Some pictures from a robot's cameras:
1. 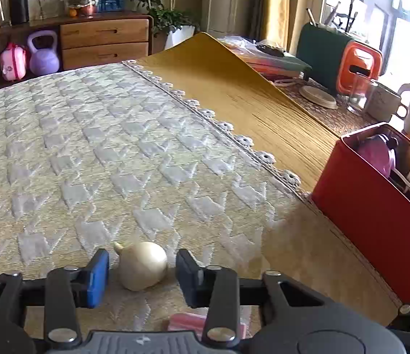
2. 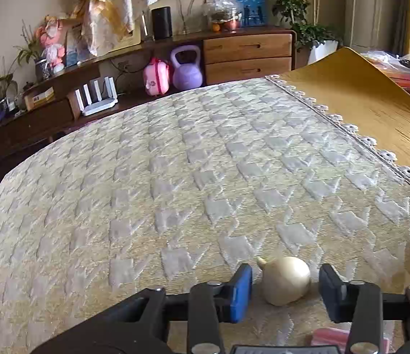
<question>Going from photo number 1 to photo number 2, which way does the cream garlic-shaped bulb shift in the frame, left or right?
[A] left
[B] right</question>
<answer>B</answer>
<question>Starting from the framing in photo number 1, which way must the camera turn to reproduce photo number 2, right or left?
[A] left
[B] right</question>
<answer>A</answer>
